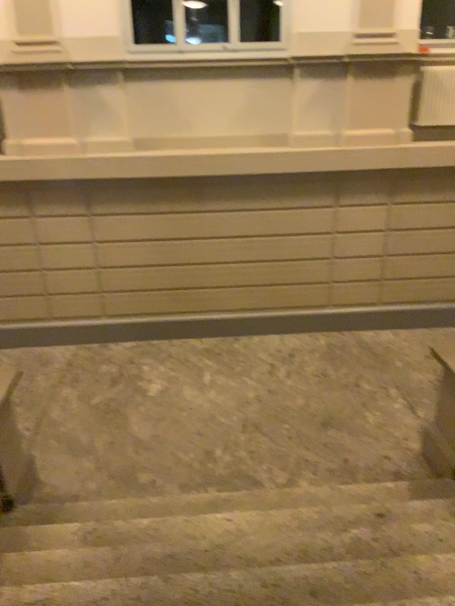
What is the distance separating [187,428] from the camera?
457 centimetres

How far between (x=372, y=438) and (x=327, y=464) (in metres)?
0.57

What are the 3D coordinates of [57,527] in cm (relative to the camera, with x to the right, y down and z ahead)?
(-108, 147, 319)

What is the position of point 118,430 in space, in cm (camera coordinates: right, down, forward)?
(-98, 122, 456)

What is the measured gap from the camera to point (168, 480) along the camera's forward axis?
389 centimetres

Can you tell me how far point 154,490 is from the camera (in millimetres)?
3764

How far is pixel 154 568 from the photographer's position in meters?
2.70

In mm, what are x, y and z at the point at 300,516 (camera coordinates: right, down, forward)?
(477, 1409, 3217)

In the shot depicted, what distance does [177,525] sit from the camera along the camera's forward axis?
3215 millimetres

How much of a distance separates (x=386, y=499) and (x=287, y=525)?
0.84 metres

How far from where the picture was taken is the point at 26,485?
3650mm

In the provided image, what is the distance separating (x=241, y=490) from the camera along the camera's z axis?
12.2ft

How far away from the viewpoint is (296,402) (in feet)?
16.1

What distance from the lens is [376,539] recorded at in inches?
112
